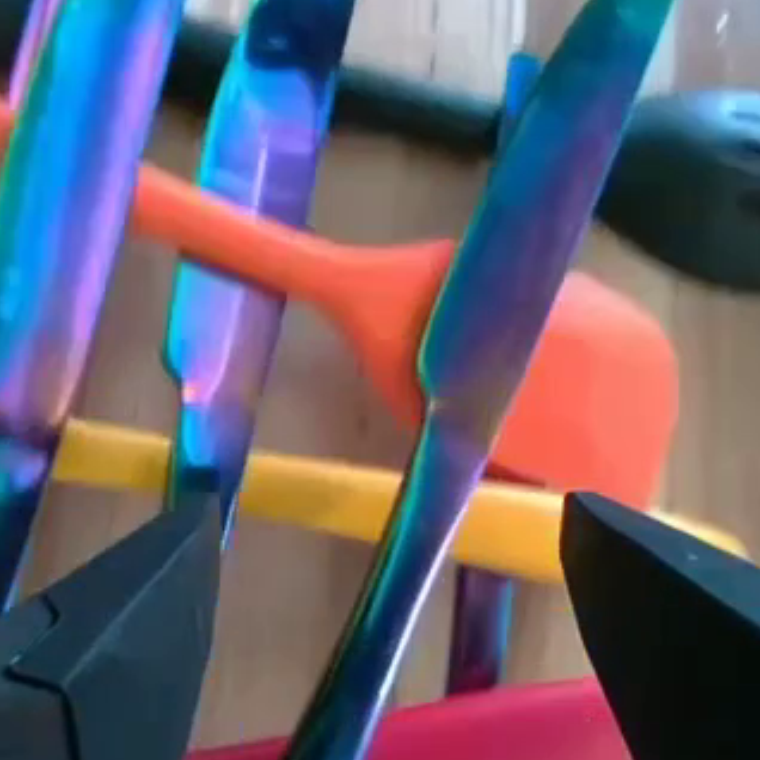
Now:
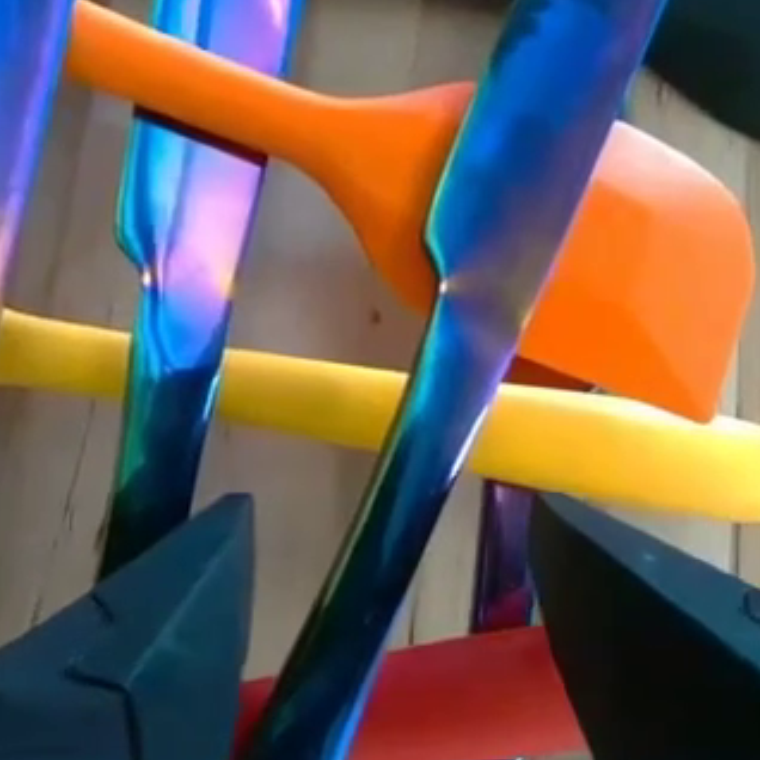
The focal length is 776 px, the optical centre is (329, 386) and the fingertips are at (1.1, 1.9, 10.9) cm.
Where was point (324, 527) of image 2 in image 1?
[323, 610]
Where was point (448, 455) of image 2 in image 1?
[436, 541]
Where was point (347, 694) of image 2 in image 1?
[348, 745]
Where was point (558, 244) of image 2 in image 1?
[523, 370]
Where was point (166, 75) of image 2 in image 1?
[207, 225]
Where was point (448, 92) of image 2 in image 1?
[435, 244]
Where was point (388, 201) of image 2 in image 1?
[385, 335]
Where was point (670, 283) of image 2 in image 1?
[612, 404]
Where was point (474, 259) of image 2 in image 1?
[458, 387]
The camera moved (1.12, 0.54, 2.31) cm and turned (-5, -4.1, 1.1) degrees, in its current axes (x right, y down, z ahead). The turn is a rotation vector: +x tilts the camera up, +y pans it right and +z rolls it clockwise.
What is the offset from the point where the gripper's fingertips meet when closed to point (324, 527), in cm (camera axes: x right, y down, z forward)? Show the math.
Same point in image 1: (323, 610)
Lens distortion: small
Corrected for the turn = (323, 610) rotated by (5, 4.1, -1.1) degrees = (382, 538)
Disparity in x = 382 - 324 = 58 px
Pixels from centre = 382 - 329 = 53 px
Depth = (focal length * move right - pixels from centre * move ahead) / disparity = (776 * 1.12 - 53 * 2.31) / 58 = (869.12 - 122.43) / 58 = 746.69 / 58 = 12.9 cm
Right of the camera = (x - centre x) * depth / focal length = (324 - 329) * 12.9 / 776 = -0.1 cm
Down from the camera = (y - centre y) * depth / focal length = (527 - 386) * 12.9 / 776 = 2.3 cm
From the fingertips = (right, down, depth) - fingertips = (-0.1, 2.3, 12.9) - (1.1, 1.9, 10.9) = (-1.2, 0.4, 2.0) cm
Would the fingertips close on that exact spot? no
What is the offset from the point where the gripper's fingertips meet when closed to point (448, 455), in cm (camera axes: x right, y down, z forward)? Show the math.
Same point in image 1: (436, 541)
Lens distortion: small
Corrected for the turn = (436, 541) rotated by (5, 4.1, -1.1) degrees = (494, 470)
Disparity in x = 494 - 448 = 46 px
Pixels from centre = 494 - 329 = 165 px
Depth = (focal length * move right - pixels from centre * move ahead) / disparity = (776 * 1.12 - 165 * 2.31) / 46 = (869.12 - 381.15) / 46 = 487.97 / 46 = 10.6 cm
Right of the camera = (x - centre x) * depth / focal length = (448 - 329) * 10.6 / 776 = 1.6 cm
Down from the camera = (y - centre y) * depth / focal length = (455 - 386) * 10.6 / 776 = 0.9 cm
From the fingertips = (right, down, depth) - fingertips = (1.6, 0.9, 10.6) - (1.1, 1.9, 10.9) = (0.5, -1.0, -0.3) cm
Would the fingertips close on that exact spot? yes
